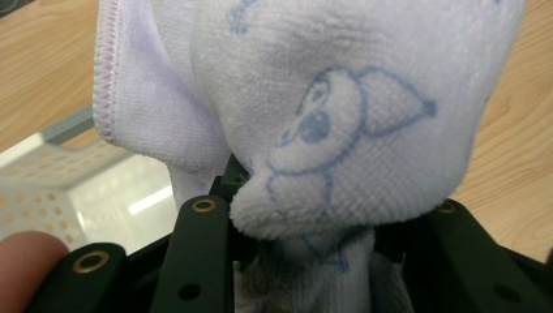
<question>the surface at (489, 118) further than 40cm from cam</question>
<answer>Nope</answer>
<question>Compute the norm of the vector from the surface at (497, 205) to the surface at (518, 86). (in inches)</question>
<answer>4.9in</answer>
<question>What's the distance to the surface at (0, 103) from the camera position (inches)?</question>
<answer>12.2in</answer>
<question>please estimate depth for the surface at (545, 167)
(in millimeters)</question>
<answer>279mm</answer>
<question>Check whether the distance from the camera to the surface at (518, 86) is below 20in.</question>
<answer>Yep</answer>
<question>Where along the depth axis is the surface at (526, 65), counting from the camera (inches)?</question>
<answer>11.4in</answer>
